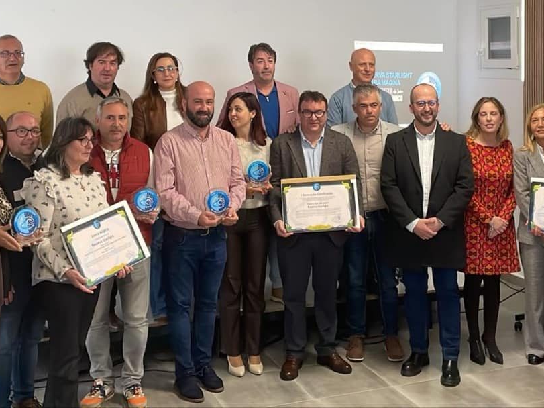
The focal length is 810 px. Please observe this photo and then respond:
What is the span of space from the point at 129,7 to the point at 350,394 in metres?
2.99

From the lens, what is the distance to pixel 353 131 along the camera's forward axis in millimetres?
4847

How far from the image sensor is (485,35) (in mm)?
6641

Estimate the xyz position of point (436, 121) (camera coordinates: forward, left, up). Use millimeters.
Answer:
(4611, -939, 474)

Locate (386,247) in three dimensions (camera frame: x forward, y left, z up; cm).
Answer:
(472, -67, -25)

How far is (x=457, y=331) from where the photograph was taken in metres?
4.63

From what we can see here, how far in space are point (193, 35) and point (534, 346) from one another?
310cm

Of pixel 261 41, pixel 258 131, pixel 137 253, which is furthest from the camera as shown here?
pixel 261 41

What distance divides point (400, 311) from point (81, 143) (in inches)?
119

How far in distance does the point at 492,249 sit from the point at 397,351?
857 mm

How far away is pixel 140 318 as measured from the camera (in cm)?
419

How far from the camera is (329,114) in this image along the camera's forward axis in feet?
17.4

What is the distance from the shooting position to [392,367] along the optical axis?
16.0ft

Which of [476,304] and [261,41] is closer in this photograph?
[476,304]

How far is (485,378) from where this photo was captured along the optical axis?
4648mm

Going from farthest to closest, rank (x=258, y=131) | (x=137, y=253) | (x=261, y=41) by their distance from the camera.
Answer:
(x=261, y=41)
(x=258, y=131)
(x=137, y=253)

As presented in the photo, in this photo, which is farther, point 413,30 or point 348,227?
point 413,30

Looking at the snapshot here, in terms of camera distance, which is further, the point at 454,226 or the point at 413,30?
the point at 413,30

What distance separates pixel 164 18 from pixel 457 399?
322 centimetres

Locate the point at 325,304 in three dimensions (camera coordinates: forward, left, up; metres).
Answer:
(4.73, -0.31, -0.59)

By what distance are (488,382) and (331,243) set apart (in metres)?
1.20

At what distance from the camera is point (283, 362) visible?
5004mm

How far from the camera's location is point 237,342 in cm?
478
